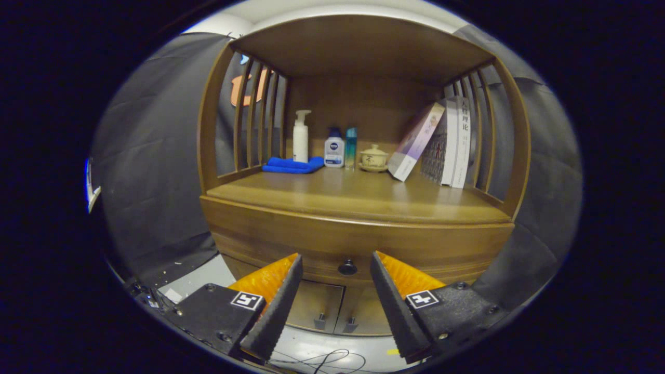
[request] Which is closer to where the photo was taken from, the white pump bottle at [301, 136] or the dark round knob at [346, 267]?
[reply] the dark round knob
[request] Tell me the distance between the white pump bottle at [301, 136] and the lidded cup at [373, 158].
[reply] 216 mm
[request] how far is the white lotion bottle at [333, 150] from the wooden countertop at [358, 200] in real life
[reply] 293 mm
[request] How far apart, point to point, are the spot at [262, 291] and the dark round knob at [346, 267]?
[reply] 132 mm
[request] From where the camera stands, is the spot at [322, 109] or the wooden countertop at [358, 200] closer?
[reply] the wooden countertop at [358, 200]
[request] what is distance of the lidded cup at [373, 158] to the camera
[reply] 427 mm
